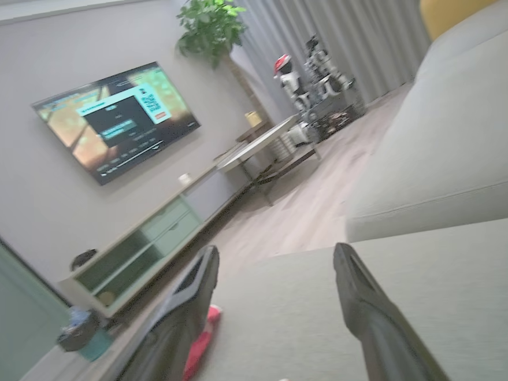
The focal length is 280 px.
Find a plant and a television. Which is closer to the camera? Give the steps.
Plant: at (211, 23), depth ~ 296.2 cm
Television: at (117, 119), depth ~ 239.1 cm
Compare the depths: 239.1 < 296.2
Closer to the camera: television
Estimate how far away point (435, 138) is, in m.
0.606
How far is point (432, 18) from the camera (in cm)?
213.2
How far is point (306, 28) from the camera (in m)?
3.332
